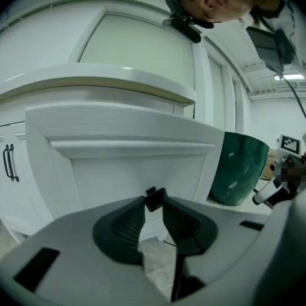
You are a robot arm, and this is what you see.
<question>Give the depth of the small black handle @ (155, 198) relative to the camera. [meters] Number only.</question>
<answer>0.108</answer>
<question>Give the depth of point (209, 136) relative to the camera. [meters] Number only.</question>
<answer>0.138</answer>
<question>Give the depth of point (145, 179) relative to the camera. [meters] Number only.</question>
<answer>0.114</answer>
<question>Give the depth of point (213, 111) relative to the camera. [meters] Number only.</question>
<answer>1.106</answer>
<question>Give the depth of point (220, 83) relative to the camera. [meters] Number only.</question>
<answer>1.369</answer>
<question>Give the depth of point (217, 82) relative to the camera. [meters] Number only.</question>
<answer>1.310</answer>
